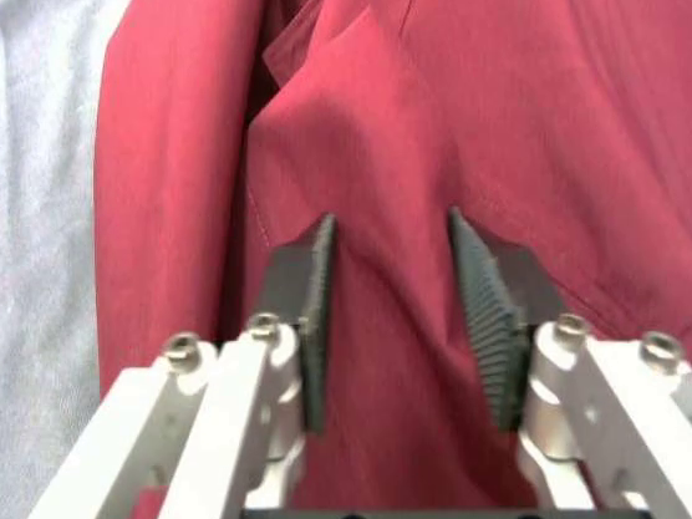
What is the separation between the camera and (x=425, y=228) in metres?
0.118

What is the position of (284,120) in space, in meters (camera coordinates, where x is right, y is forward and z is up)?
(-0.020, 0.131, 0.034)

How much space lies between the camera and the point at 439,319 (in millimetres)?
114

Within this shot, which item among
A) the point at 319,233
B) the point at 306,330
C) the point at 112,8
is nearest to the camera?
the point at 306,330

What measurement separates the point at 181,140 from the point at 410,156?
71 mm

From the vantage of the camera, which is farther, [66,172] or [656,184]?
[66,172]

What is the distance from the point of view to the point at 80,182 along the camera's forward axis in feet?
0.608

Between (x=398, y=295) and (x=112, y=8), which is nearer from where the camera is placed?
(x=398, y=295)

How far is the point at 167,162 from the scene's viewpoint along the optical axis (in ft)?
0.417

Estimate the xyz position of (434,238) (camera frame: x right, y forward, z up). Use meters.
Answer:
(0.026, 0.118, 0.005)

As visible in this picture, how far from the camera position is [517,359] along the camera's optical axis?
0.086 meters

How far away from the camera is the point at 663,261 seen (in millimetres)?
121

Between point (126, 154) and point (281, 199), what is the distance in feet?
0.177

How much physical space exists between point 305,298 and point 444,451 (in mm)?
57

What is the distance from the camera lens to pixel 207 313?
12.0cm

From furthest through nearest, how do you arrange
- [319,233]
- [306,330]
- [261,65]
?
1. [261,65]
2. [319,233]
3. [306,330]

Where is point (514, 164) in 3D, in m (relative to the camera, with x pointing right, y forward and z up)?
(0.057, 0.135, 0.024)

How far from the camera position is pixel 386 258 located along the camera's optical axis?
0.392ft

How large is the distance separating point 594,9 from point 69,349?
0.728 feet

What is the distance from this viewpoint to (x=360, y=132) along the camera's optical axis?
0.401 feet

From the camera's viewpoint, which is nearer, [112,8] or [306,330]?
[306,330]

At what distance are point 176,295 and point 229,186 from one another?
31 millimetres
